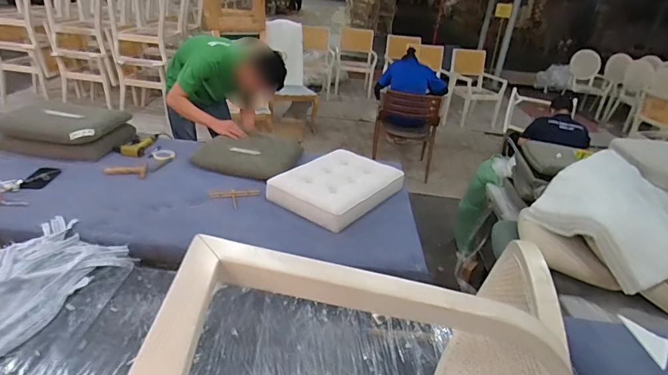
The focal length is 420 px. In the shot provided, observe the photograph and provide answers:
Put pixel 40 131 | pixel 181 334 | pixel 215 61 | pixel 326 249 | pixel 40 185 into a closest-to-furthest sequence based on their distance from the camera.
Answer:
pixel 181 334, pixel 326 249, pixel 40 185, pixel 40 131, pixel 215 61

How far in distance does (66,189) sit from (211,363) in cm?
114.2

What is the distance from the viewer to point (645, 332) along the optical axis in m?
1.239

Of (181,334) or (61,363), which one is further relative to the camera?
(61,363)

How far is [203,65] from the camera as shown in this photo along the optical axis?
2.415 metres

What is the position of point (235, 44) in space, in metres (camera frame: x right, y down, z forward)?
(-0.541, -0.785, 2.293)

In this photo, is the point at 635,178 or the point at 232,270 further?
the point at 635,178

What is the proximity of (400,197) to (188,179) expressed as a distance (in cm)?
96.8

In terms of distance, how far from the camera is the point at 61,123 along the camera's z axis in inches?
79.03

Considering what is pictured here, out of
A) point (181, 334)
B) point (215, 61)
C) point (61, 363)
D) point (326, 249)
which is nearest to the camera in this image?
point (181, 334)

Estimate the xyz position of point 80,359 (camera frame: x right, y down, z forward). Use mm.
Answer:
(-610, 415, 1010)

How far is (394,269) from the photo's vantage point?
4.822 feet

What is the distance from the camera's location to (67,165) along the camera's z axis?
1.862 metres

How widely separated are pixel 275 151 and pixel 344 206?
2.043 feet

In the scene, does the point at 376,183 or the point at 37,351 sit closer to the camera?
the point at 37,351

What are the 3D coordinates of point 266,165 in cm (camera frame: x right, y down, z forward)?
(-31.8, -10.6, 197.4)

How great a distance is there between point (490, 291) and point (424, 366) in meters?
0.315

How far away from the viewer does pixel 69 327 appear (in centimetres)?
108.9

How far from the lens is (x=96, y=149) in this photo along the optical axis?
80.16 inches

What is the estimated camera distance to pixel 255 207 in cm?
167.6

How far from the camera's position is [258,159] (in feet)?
6.673

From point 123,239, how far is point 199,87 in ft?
4.423

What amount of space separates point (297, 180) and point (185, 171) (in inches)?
21.76
